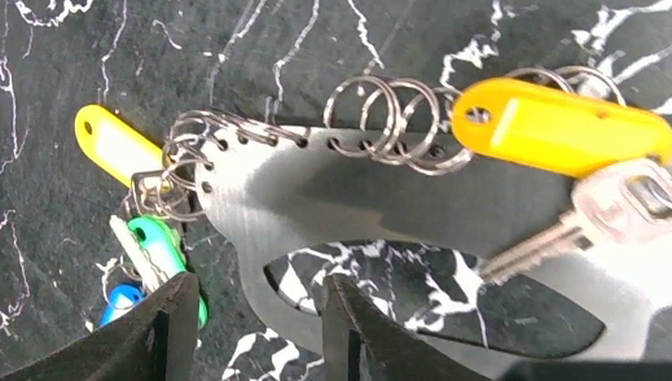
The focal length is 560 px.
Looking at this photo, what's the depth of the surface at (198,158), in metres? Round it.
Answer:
approximately 0.18 metres
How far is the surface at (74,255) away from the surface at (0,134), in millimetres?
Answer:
approximately 61 millimetres
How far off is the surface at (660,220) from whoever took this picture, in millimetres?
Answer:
approximately 140 millimetres
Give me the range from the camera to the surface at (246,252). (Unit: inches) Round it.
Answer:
approximately 8 inches
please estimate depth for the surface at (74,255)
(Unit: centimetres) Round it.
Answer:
approximately 23 centimetres
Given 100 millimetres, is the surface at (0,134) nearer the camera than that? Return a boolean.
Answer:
false
